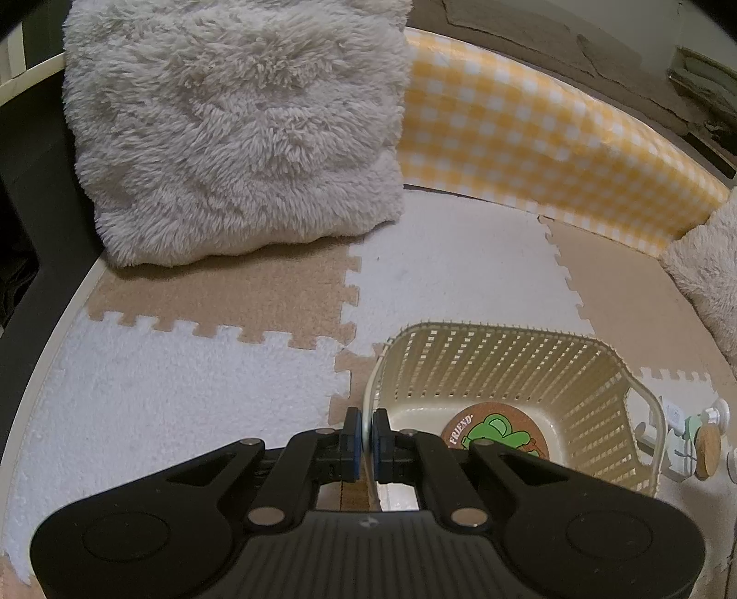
point 489,413 depth (from camera): 266 mm
farther from lens, point 577,314 or point 292,340: Point 577,314
closer to viewer point 185,526 vs point 592,463: Point 185,526
